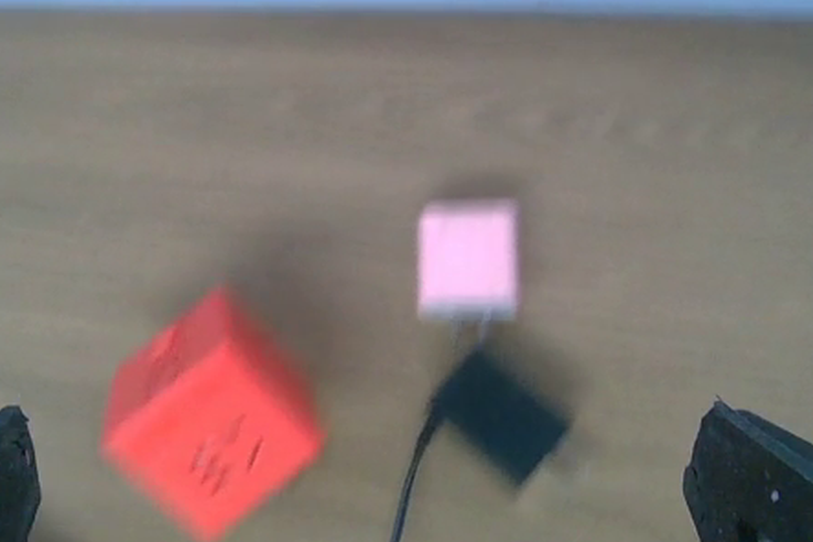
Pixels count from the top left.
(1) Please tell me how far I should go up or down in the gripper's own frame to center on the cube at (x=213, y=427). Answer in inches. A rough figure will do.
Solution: You'd move 4 inches down.
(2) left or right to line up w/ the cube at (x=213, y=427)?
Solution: The cube at (x=213, y=427)? left.
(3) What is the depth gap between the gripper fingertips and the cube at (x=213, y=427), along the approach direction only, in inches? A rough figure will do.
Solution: Something like 5 inches.
